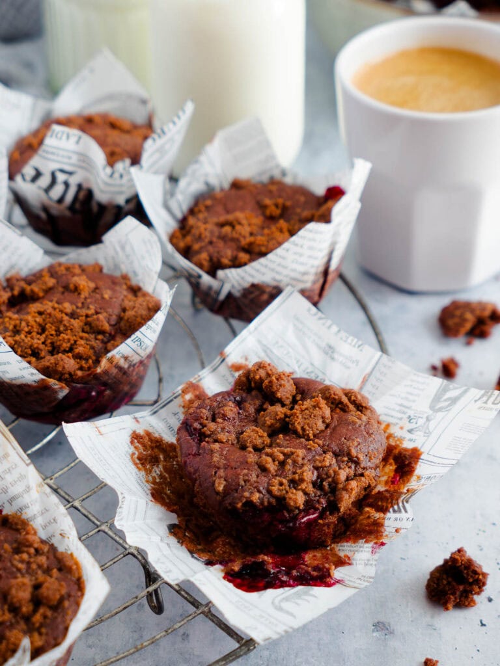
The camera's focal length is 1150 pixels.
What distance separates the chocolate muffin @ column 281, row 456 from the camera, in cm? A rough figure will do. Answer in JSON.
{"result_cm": 38}

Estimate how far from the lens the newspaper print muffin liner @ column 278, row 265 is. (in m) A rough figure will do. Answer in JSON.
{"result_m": 0.45}

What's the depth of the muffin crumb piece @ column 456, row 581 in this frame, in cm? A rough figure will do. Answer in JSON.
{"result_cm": 39}

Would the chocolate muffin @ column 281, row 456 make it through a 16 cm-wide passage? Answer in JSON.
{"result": true}

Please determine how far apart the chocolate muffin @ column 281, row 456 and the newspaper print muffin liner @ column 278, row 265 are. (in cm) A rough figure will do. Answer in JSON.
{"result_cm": 10}

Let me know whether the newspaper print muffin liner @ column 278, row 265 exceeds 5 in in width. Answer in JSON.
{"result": false}

